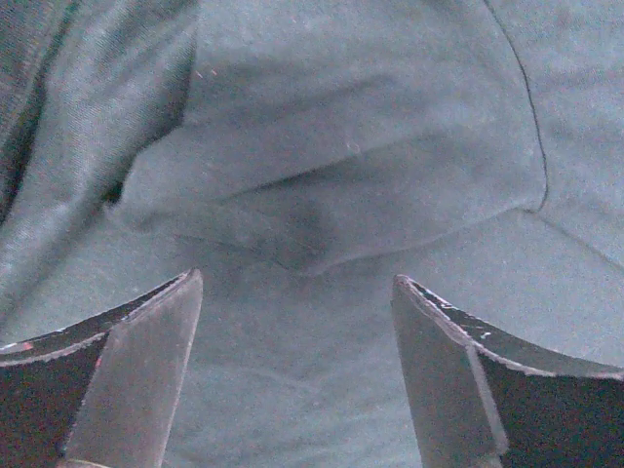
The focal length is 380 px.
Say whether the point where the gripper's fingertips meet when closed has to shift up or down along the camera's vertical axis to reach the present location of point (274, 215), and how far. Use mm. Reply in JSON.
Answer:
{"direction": "up", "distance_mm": 27}

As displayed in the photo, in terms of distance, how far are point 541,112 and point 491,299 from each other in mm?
107

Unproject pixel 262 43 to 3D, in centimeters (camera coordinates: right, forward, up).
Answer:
(-1.8, 14.0, 7.1)

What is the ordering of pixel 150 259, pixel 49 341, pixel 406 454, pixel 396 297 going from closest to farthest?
pixel 49 341
pixel 396 297
pixel 150 259
pixel 406 454

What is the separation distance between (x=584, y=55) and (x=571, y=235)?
0.323 ft

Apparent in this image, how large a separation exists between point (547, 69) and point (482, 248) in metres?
0.094

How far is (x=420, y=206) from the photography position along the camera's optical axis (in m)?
0.194

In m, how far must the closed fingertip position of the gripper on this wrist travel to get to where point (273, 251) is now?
0.039

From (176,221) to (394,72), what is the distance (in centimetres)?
11.3

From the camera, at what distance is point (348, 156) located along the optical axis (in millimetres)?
175

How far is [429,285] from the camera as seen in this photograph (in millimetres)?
213

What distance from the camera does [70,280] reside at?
16.7 centimetres

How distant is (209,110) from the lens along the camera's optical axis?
0.473ft

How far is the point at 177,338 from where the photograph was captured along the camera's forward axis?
122mm

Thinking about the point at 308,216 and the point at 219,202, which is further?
the point at 308,216

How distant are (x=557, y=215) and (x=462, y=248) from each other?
0.061 metres

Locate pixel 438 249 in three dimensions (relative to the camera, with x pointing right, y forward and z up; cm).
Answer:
(6.9, 20.6, -0.7)

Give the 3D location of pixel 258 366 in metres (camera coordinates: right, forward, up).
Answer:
(-0.028, 0.207, -0.070)

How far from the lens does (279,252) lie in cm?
18.5

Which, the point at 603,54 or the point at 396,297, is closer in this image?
the point at 396,297

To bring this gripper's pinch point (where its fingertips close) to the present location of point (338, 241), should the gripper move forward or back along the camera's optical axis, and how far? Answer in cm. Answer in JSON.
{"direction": "forward", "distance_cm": 4.1}

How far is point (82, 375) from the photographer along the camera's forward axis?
2.86 inches

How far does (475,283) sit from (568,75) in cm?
11.6

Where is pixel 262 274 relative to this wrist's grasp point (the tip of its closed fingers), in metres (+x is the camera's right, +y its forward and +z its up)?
(-0.018, 0.039, -0.001)

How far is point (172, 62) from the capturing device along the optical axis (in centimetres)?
13.3

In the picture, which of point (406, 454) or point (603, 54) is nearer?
point (603, 54)

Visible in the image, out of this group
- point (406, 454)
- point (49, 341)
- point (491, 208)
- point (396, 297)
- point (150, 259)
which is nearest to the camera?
point (49, 341)
